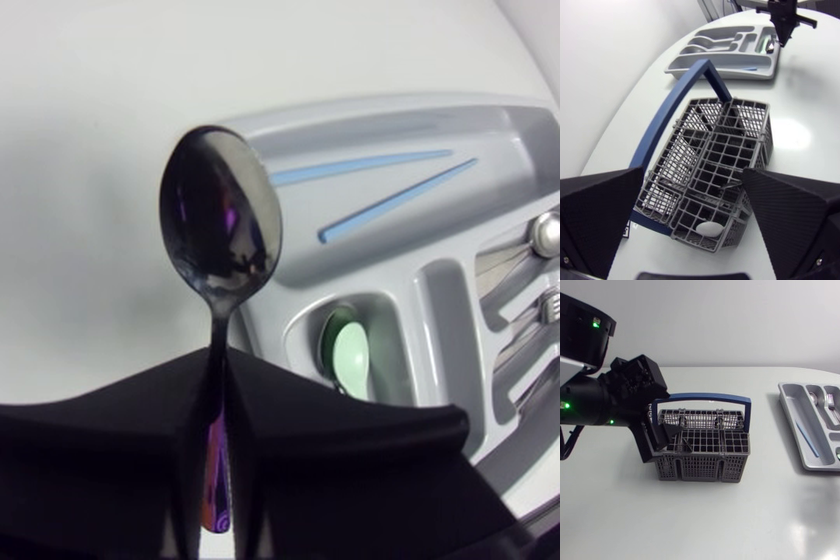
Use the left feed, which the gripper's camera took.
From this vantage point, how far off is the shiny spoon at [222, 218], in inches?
3.3
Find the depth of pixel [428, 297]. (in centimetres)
19.9
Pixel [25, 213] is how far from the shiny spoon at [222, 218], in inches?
5.0
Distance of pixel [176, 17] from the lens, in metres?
0.178
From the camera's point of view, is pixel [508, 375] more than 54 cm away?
No
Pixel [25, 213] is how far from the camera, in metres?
0.142
